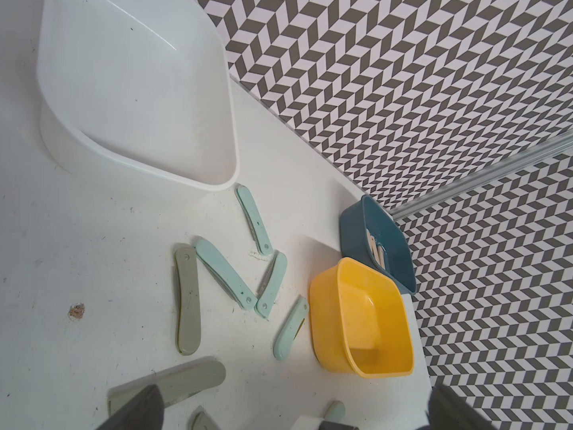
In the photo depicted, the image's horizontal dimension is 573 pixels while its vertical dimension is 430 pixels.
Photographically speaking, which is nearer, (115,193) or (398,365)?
(115,193)

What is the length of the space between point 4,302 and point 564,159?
108.0 centimetres

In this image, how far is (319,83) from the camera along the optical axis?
530 millimetres

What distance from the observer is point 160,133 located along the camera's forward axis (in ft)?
1.026

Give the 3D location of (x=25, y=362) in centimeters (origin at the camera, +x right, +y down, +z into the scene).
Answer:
(-17.2, 9.1, 16.6)

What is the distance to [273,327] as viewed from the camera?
13.46 inches

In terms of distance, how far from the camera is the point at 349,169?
743 mm

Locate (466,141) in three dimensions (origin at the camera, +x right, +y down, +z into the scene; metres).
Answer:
(0.455, -0.171, 0.703)

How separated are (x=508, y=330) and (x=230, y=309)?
0.771 meters

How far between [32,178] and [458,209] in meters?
0.981

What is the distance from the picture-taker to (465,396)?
70.0 cm

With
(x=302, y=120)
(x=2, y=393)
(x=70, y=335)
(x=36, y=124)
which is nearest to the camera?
(x=2, y=393)

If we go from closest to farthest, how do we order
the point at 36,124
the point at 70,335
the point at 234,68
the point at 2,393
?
1. the point at 2,393
2. the point at 70,335
3. the point at 36,124
4. the point at 234,68

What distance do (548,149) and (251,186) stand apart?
2.653 feet

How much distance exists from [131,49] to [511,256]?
93.2 cm

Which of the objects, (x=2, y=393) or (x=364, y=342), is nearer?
(x=2, y=393)

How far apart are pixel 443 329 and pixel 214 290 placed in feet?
2.537

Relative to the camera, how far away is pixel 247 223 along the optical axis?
37.4 centimetres

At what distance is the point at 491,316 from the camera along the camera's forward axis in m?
0.718

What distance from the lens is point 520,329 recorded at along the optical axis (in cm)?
67.0

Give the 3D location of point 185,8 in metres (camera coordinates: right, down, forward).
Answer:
(-0.121, -0.230, 0.342)

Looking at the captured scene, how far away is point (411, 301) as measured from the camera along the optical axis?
786 mm

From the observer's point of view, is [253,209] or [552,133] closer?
[253,209]
